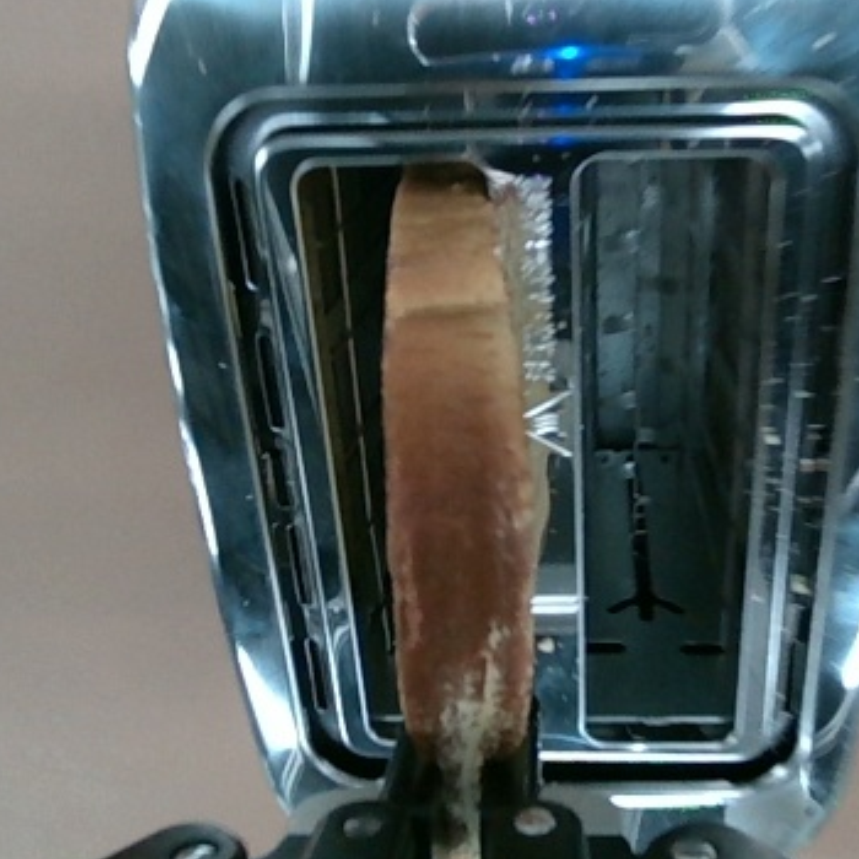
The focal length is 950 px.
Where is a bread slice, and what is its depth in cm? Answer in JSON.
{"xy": [465, 501], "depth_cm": 13.3}
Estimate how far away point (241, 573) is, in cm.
21.0
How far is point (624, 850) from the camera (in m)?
0.121
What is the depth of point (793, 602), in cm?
20.9
